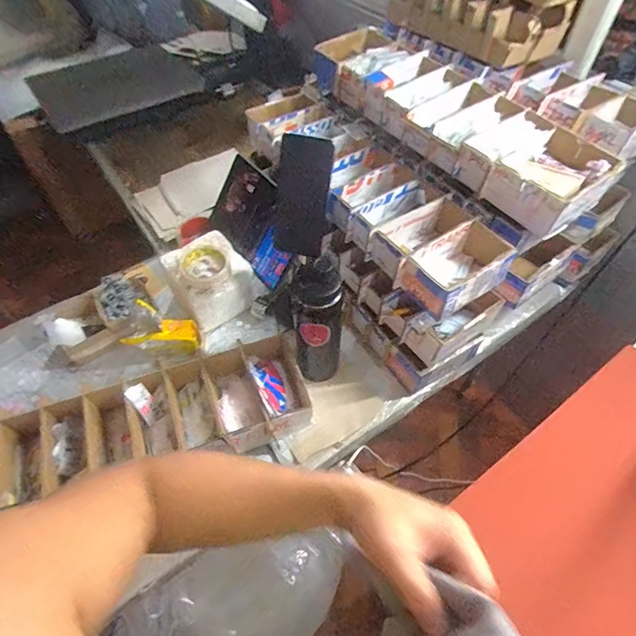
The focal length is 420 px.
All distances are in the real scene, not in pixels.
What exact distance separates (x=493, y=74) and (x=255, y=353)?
2.383 ft

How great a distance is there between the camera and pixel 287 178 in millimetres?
667

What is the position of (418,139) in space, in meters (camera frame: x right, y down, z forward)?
(0.193, -0.342, 0.798)

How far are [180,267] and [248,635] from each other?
28.71 inches

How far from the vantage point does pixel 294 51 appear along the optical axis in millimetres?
1742

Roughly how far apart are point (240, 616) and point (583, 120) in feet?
3.705

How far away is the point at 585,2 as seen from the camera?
31.24 inches

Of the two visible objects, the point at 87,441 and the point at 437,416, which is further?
the point at 437,416

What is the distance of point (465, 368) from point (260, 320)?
430 millimetres

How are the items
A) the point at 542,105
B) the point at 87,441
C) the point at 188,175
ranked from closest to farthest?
the point at 87,441 → the point at 542,105 → the point at 188,175

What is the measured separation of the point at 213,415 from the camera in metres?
0.688

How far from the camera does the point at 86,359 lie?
81.6 cm

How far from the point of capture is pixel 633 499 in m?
0.533

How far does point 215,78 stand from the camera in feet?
4.882

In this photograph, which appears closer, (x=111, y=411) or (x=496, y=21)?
(x=111, y=411)

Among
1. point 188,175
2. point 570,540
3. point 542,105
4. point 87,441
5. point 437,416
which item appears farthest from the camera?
point 437,416

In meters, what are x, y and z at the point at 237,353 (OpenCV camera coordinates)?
(-0.144, 0.064, 0.746)

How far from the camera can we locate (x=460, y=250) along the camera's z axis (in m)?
0.758

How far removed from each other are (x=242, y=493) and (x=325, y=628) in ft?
2.195

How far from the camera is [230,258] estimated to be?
2.661ft

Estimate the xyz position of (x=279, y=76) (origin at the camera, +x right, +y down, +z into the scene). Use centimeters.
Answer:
(-16.2, -102.6, 176.4)

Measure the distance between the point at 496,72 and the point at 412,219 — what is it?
1.273 ft

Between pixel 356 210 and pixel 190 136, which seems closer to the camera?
pixel 356 210
